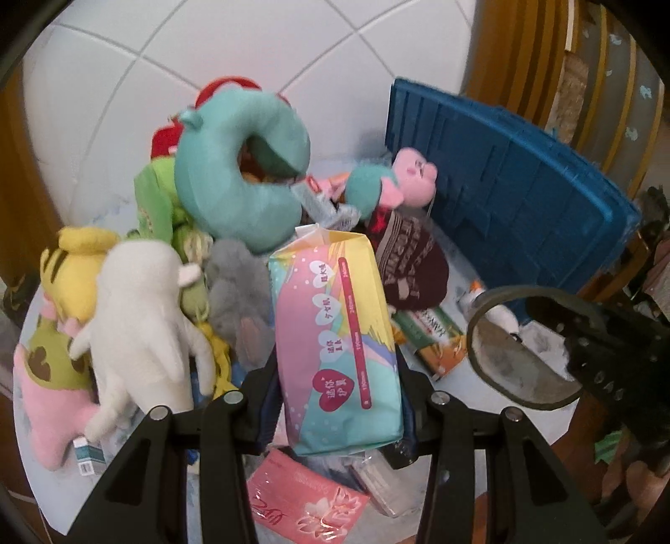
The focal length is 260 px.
(1) delta depth the spot at (x=398, y=224) vs the pastel packet at (x=335, y=335)? In cm, please. Just the number.
Solution: 30.5
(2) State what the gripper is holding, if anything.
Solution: a pastel multicolored packet
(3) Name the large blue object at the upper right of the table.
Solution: a plastic basket
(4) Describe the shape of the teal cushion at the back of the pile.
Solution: curved, like a U
